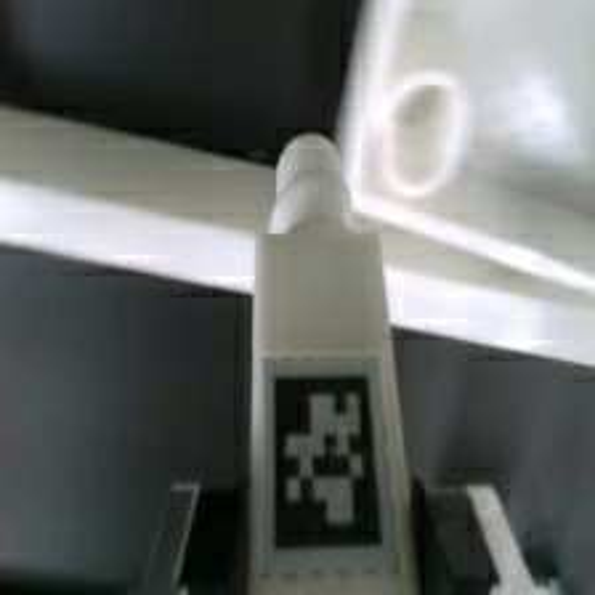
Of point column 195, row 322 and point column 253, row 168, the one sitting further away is point column 195, row 322.
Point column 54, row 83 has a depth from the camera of 0.194 m.
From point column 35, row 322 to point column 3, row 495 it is 0.141 m.
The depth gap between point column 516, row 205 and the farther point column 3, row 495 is 0.142 m.
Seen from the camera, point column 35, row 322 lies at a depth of 0.260 m.
